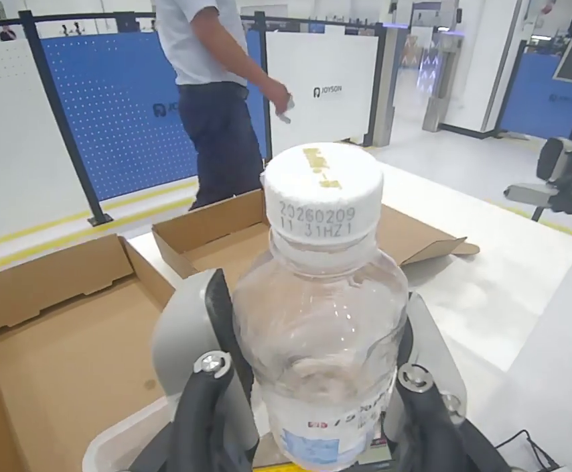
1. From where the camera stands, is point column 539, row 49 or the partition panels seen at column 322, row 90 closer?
The partition panels seen at column 322, row 90
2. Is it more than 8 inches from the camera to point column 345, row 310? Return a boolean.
False
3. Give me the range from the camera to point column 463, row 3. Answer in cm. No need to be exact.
Roughly 395 centimetres
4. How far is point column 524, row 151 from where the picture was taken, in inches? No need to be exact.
Roughly 149 inches
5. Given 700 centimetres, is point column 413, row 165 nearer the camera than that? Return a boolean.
True
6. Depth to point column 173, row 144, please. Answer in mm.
Roughly 2573 millimetres
